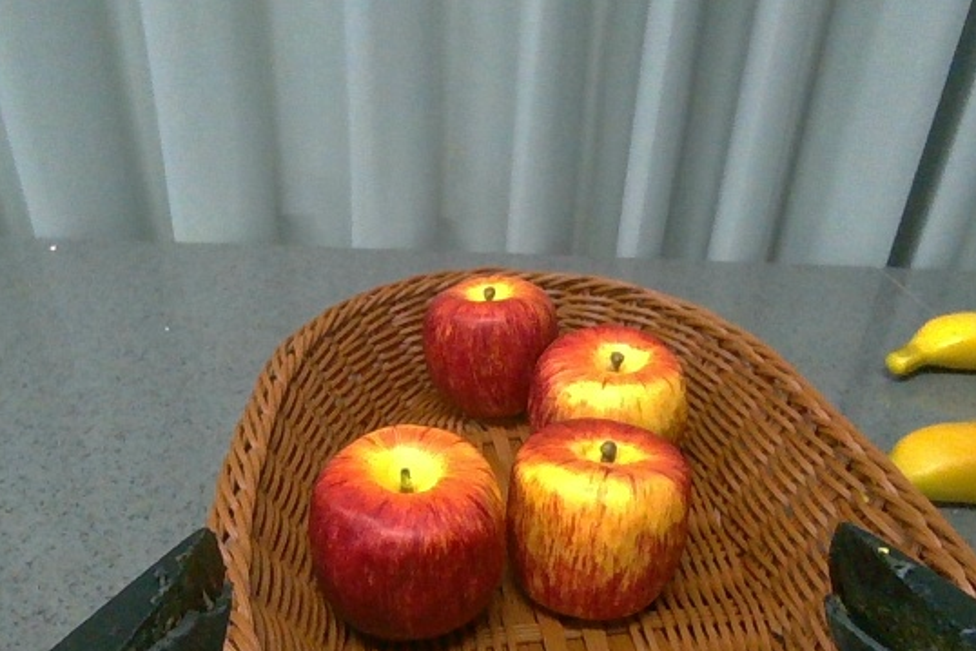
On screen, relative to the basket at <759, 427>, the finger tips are lower.
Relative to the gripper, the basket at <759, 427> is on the right.
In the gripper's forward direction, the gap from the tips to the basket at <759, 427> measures 19 cm.
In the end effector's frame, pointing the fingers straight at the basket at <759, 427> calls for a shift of 13 cm right and 11 cm down.
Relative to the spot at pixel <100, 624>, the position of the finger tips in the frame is higher.
